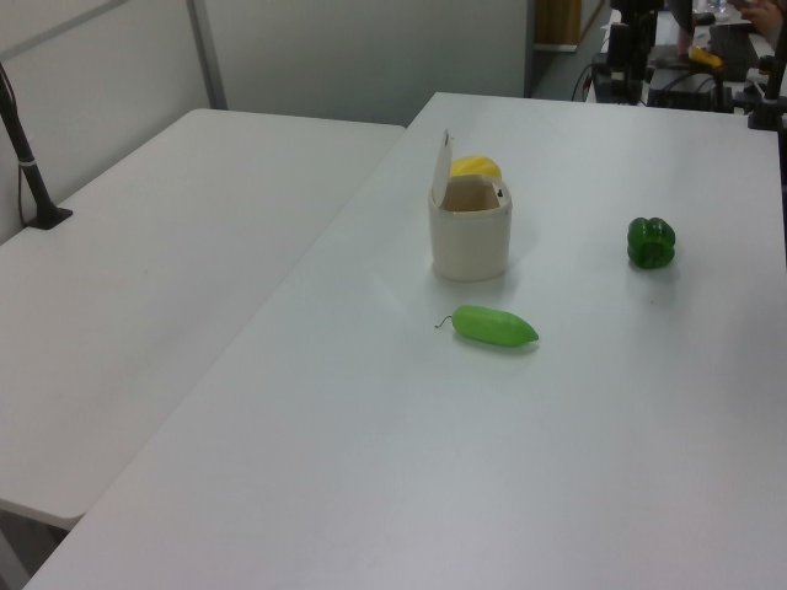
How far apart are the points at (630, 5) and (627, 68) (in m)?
0.083
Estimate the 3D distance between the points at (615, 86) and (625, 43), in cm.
6.7
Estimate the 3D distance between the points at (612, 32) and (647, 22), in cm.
8.2
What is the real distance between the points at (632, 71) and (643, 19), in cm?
9.8
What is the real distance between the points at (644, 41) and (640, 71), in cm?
5.0
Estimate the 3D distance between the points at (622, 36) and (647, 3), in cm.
5.7
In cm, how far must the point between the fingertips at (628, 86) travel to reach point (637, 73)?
4.4
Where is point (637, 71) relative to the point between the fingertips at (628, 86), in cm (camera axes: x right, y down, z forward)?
2.1, -3.0, 2.5
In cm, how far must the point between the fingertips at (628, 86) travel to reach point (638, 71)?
4.4
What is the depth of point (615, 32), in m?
1.032
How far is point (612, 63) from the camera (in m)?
1.050
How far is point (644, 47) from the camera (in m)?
1.120
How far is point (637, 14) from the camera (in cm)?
104.4
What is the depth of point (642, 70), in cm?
114.5
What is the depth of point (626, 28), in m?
1.022
